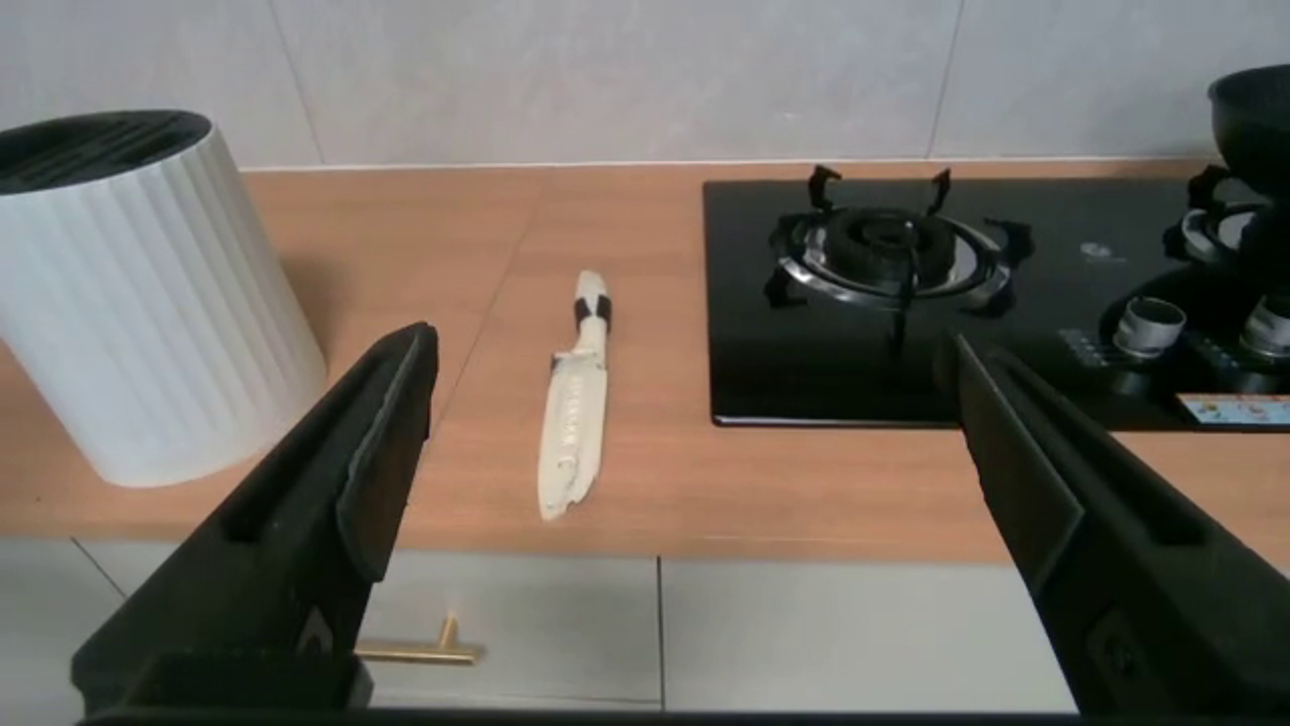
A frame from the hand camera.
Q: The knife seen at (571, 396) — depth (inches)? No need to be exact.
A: I'd say 17 in.
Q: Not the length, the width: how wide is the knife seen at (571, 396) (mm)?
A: Best guess: 38 mm.
